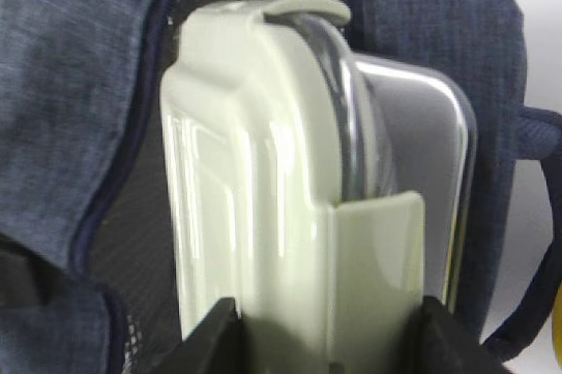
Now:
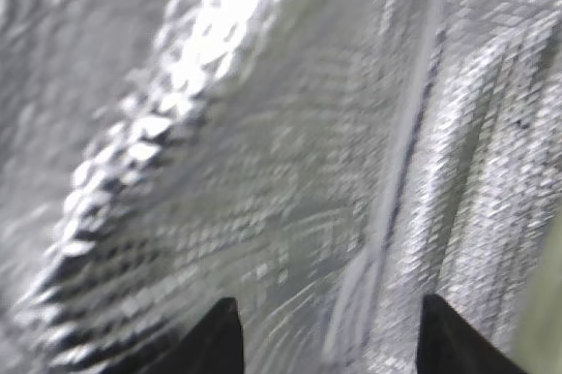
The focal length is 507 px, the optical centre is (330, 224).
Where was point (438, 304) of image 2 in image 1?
on the gripper
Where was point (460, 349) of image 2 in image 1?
on the gripper
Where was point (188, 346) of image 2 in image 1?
on the gripper
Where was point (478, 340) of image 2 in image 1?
on the gripper
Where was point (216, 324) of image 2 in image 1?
on the gripper
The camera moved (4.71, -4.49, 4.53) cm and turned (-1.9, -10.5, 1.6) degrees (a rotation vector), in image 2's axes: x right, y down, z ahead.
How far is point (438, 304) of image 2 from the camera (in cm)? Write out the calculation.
Same point in image 1: it moves with the camera, so can't triangulate
Depth by eye ≈ 10.9 cm
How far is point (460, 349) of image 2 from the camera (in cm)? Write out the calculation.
Same point in image 1: it moves with the camera, so can't triangulate
Depth by eye ≈ 9.1 cm
